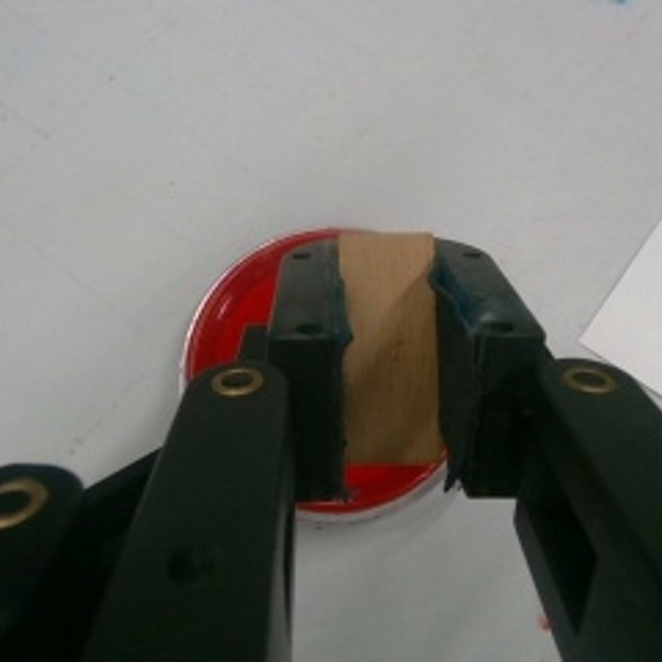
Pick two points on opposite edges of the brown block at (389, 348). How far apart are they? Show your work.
Actual span ≈ 3.8 cm
Opposite edges: (386, 234), (393, 460)
Apparent span = √((393 - 386)² + (460 - 234)²) = 226 px
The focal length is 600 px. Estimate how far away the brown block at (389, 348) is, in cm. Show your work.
Depth = focal length · actual span / apparent span = 600 · 3.8 / 226 = 10.1 cm
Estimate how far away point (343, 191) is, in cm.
18.7
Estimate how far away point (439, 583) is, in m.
0.151
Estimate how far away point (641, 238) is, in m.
0.181
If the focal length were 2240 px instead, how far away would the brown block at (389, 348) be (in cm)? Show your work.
Depth = focal length · actual span / apparent span = 2240 · 3.8 / 226 = 37.7 cm
